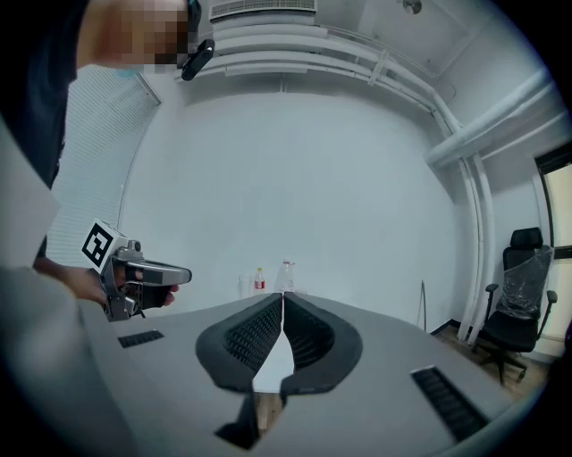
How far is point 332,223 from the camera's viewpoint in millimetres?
911

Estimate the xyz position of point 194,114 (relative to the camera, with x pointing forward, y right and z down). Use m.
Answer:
(1.015, -0.968, -1.177)

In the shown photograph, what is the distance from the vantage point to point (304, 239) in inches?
34.99

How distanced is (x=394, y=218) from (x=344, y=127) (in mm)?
927

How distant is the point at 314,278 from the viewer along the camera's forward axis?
0.858 meters

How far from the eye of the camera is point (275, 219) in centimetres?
89.8

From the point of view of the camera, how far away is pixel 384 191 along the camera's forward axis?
3.149ft

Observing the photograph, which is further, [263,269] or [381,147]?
[381,147]

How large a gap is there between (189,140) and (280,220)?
45.09 inches

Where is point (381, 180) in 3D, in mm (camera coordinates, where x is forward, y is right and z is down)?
(971, 803, -382)

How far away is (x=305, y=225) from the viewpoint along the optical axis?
2.956ft

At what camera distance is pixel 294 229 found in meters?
0.894

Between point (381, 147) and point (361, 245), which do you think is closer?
point (361, 245)

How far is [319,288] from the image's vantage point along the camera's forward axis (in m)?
0.851

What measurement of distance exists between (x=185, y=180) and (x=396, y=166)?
1858 millimetres

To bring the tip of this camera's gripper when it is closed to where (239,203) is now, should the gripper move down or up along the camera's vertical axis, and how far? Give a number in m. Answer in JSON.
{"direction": "up", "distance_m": 0.206}

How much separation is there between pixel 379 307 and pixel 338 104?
1.930m

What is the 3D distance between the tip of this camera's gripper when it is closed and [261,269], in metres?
0.776

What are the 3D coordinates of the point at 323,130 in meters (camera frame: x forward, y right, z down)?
(1.011, 0.322, -0.829)

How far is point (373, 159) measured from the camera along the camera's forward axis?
0.994 metres

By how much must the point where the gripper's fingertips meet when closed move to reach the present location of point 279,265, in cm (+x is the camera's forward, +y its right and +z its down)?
(75.3, -3.7, 20.7)

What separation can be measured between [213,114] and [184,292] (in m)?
1.608

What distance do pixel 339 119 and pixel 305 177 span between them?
0.763 meters

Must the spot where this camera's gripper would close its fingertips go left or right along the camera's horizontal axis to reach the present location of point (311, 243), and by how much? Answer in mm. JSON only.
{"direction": "right", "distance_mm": 177}
